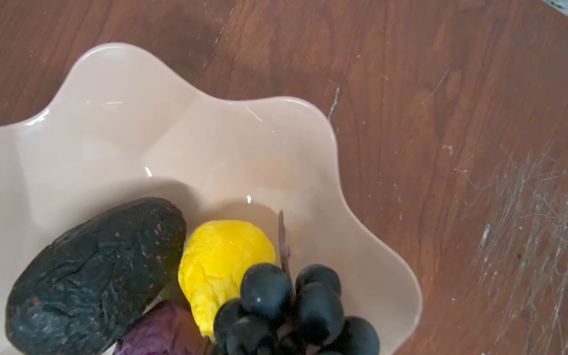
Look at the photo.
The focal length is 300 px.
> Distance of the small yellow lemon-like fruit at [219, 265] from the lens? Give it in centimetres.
14.6 cm.
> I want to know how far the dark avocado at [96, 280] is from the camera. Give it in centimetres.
12.7 cm.
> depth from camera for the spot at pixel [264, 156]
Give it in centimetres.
16.5 cm.
